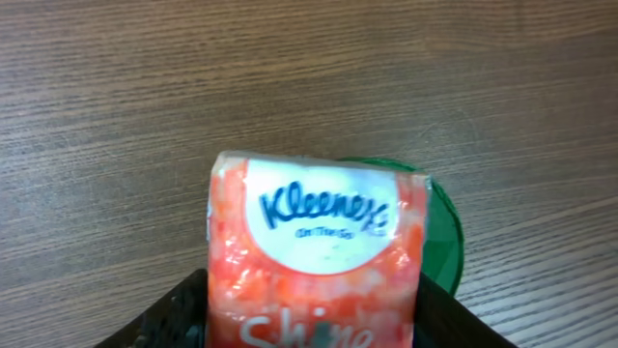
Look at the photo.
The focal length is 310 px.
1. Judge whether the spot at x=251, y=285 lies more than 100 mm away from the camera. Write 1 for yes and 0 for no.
0
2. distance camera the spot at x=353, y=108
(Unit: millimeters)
190
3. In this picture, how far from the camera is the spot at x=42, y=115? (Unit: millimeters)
157
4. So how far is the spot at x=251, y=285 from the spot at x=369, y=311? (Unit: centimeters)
3.0
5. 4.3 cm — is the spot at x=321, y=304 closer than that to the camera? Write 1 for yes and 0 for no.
0
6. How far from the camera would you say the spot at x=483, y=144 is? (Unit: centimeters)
20.8
